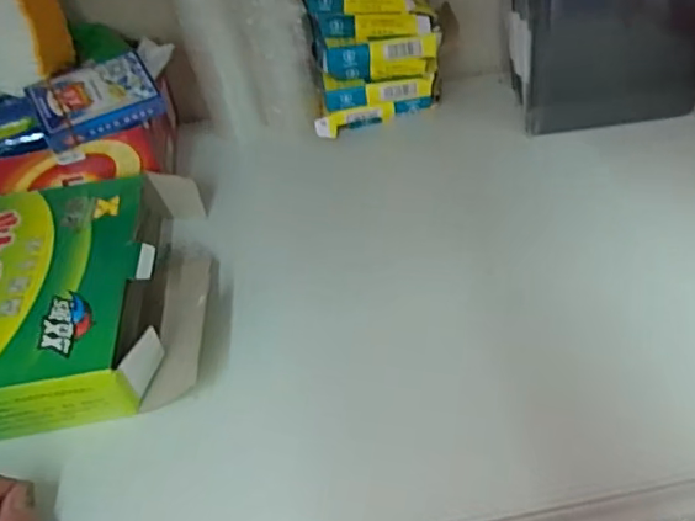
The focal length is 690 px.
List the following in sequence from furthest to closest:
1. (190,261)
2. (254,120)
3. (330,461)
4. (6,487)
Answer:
(254,120) → (190,261) → (330,461) → (6,487)

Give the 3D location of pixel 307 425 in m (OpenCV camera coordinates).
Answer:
(-0.027, 0.109, 0.490)

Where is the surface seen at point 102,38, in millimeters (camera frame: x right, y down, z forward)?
(-221, -204, 619)

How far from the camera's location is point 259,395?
1.592ft

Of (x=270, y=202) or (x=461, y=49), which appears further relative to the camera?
(x=461, y=49)

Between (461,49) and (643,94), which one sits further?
(461,49)

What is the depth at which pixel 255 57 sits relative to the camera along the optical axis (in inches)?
23.85

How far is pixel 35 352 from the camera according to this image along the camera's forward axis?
0.443 metres

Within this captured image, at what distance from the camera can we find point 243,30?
585 mm

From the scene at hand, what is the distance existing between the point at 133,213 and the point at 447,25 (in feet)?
1.048

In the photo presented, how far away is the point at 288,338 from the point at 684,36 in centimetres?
41.3

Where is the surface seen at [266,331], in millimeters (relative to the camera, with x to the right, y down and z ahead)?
(-57, 47, 504)

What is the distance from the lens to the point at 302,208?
1.909 feet

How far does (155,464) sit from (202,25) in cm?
35.4

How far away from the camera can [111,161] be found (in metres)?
0.553

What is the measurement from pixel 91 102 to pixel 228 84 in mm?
141

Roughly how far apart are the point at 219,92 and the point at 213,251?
17.0cm

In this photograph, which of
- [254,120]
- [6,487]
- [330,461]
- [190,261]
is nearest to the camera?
[6,487]

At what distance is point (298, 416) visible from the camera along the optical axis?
49.0cm

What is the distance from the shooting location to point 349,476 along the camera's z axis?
0.487 metres

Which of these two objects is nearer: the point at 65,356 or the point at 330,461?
the point at 65,356

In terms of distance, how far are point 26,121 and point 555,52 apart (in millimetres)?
438

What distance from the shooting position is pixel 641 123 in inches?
23.65
